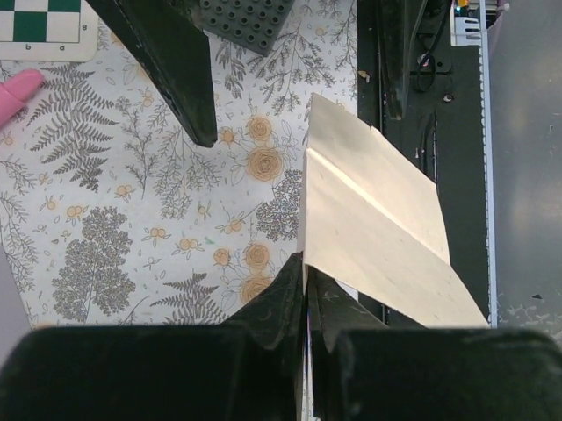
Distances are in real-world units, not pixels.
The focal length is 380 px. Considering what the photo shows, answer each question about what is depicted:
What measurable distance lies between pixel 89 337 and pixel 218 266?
0.405 metres

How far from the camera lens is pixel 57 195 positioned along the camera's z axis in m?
0.446

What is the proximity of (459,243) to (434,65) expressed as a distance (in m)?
0.213

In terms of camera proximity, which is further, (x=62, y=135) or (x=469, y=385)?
(x=62, y=135)

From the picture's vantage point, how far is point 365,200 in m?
0.153

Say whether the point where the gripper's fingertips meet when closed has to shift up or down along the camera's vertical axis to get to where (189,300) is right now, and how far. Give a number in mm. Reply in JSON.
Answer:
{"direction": "down", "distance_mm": 81}

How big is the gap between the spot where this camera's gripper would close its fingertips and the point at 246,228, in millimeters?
291

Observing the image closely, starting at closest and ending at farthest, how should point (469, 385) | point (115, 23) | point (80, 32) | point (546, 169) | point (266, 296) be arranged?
point (469, 385) < point (266, 296) < point (115, 23) < point (546, 169) < point (80, 32)

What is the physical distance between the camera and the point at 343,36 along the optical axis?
45.0 cm

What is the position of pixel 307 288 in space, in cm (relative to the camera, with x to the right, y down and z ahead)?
(0.8, 2.2, 10.7)

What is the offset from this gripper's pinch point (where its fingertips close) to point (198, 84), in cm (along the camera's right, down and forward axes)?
(-4.5, -7.4, 1.4)

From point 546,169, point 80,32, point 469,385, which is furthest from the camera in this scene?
point 80,32

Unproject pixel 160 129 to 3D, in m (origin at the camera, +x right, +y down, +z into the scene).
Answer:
(-0.138, -0.093, 0.448)

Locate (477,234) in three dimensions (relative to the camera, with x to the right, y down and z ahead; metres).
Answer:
(0.230, 0.028, 0.422)

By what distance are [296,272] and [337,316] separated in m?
0.036

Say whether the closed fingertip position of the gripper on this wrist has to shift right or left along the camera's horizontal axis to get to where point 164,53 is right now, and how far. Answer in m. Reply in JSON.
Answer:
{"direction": "left", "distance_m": 0.054}

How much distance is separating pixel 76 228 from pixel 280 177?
236mm

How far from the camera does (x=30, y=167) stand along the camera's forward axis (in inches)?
17.68

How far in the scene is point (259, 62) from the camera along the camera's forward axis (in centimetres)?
45.1

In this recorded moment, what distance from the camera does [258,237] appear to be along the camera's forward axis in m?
0.434

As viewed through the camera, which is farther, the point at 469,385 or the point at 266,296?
the point at 266,296

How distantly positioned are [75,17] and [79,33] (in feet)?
0.066

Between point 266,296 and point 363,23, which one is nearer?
point 266,296

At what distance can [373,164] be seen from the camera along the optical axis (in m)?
0.180

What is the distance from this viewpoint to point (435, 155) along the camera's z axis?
1.419 ft

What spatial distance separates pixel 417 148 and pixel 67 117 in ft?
1.336

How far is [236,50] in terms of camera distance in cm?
45.3
